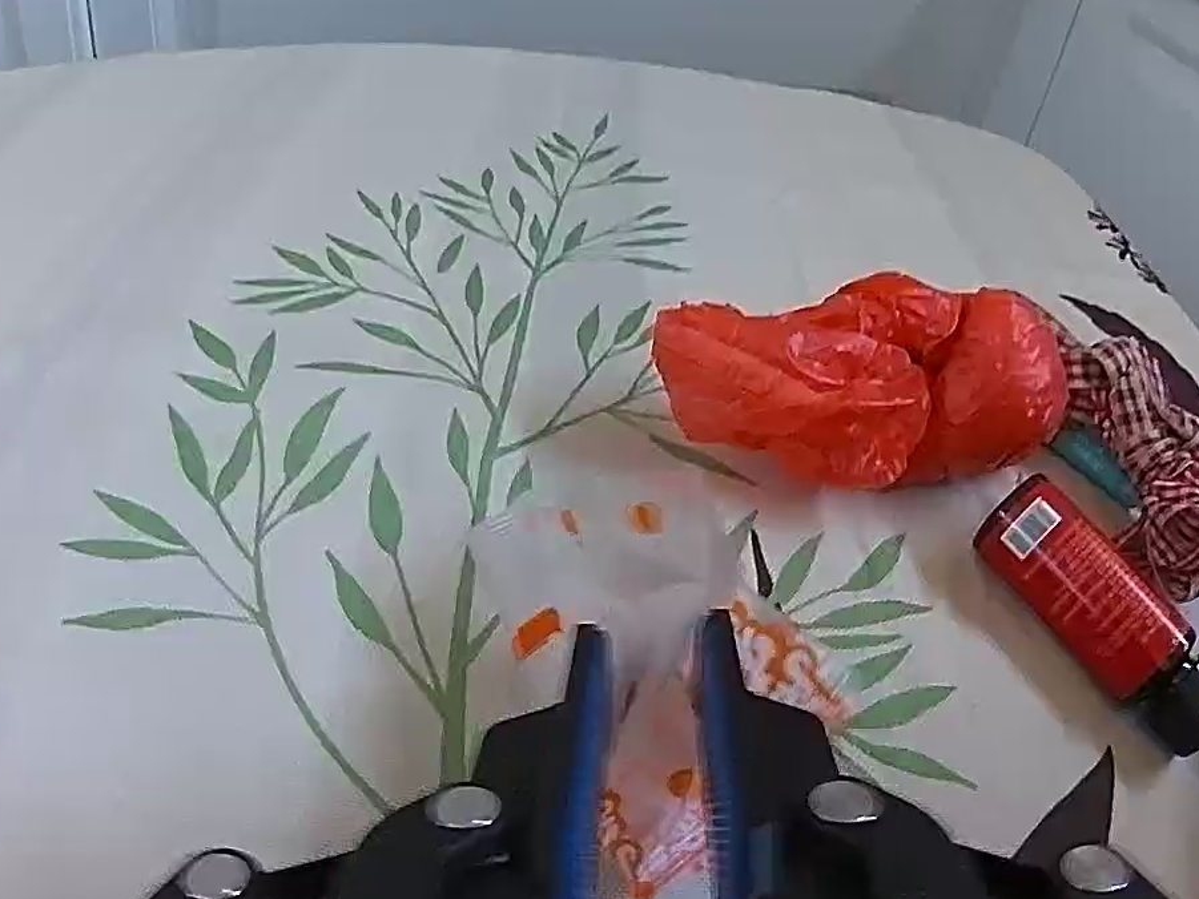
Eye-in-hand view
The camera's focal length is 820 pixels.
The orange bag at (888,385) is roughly 4.4 cm across.
